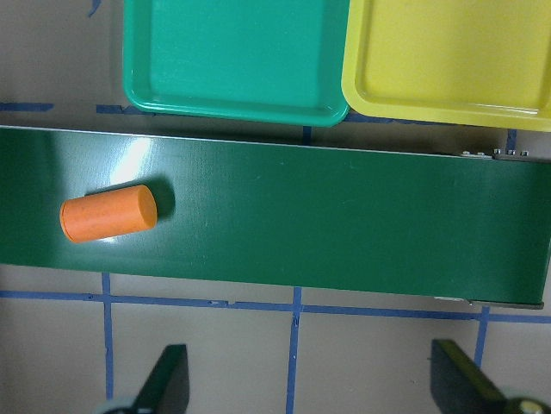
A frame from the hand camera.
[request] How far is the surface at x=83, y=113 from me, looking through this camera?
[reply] Approx. 47.4 centimetres
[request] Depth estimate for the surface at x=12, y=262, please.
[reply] Approx. 43.3 centimetres
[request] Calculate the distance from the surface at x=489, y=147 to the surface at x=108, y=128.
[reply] Approx. 44.8 centimetres
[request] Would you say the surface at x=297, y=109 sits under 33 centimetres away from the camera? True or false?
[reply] False
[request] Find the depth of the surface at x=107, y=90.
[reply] Approx. 46.8 centimetres
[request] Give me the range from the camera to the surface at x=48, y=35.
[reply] Approx. 45.8 centimetres
